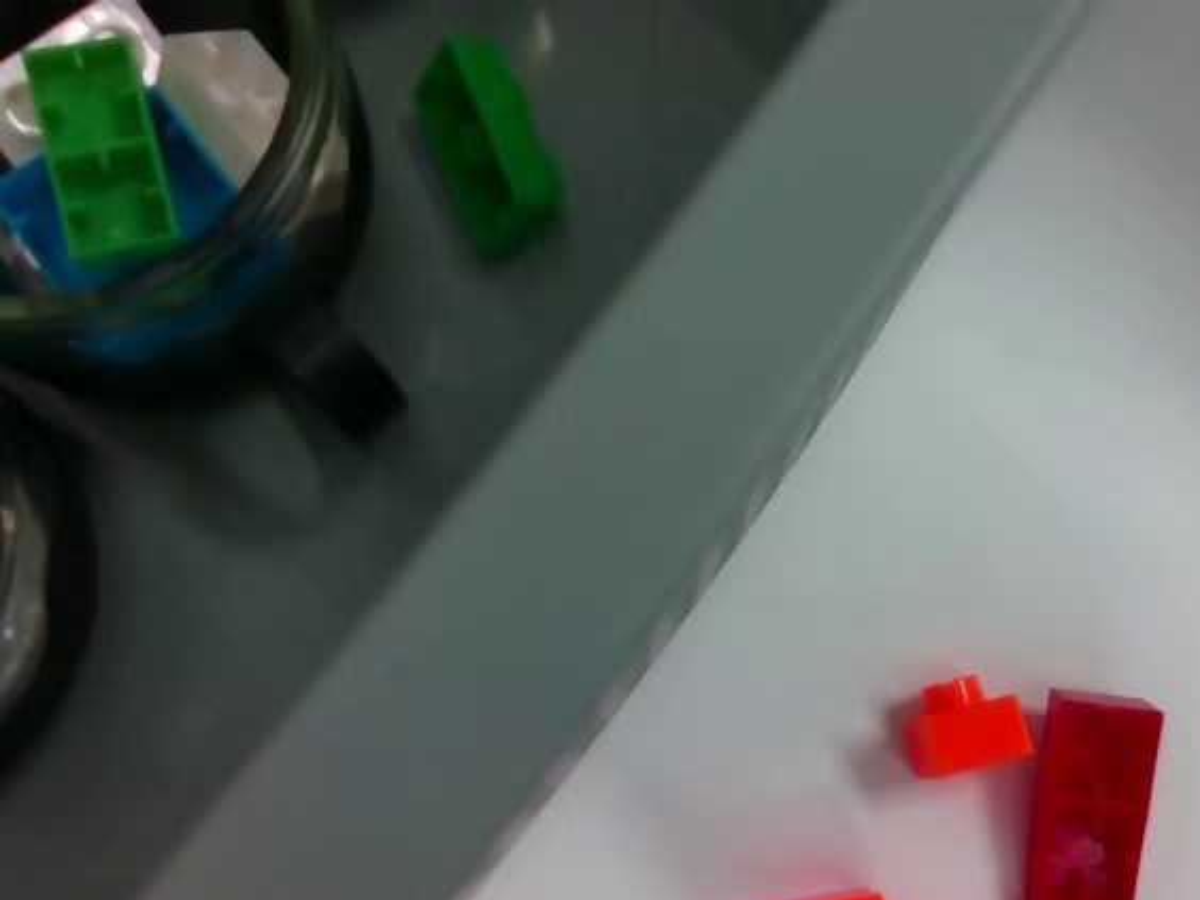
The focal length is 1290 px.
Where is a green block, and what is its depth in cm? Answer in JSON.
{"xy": [503, 181], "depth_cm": 21.4}
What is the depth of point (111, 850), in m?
0.203
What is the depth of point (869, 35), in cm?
6.4
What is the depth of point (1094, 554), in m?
0.215
